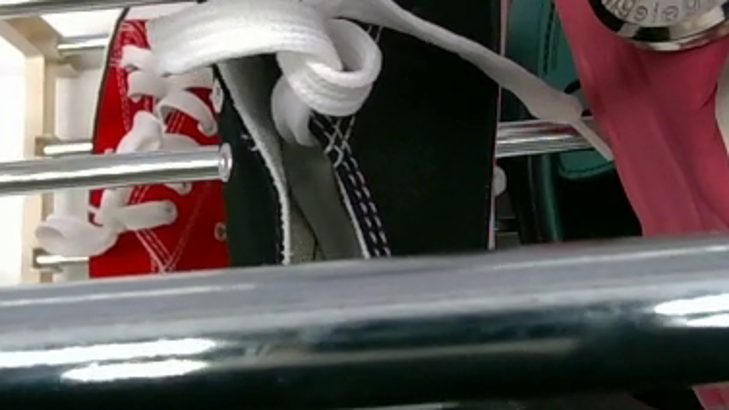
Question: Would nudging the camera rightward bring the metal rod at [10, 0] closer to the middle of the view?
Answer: No.

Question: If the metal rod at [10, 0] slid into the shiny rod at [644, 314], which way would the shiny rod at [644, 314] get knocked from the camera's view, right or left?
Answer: Right.

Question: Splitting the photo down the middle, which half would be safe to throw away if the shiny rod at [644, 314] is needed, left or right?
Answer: Left.

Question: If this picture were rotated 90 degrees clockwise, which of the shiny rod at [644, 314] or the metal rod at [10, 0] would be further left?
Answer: The shiny rod.

